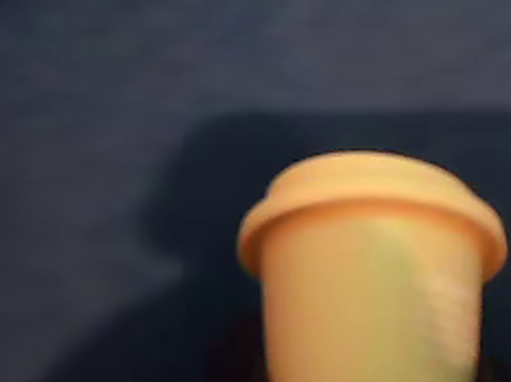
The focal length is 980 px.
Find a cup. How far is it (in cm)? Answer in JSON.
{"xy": [372, 249], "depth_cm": 11.9}
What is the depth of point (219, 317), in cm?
15.1
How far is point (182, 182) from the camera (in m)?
0.17
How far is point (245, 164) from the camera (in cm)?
17.1
